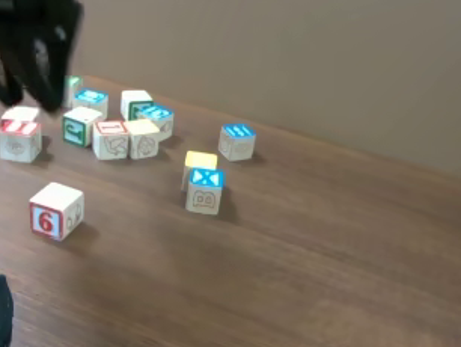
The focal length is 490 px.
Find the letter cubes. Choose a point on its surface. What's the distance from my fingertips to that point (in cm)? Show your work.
Where the fingertips would meet: at (247, 307), depth ≈ 9.5 cm
Letter cubes: at (116, 133), depth ≈ 49.6 cm
Ahead = object depth - fingertip depth = 49.6 - 9.5 = 40.1 cm
Right of the fingertips ≈ -13.3 cm
Down from the fingertips ≈ -2.9 cm
Total distance = √(ahead² + right² + down²) = √(40.1² + (-13.3)² + (-2.9)²) = 42.3 cm
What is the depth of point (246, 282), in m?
0.373
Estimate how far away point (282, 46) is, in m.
0.617
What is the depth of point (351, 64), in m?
0.601
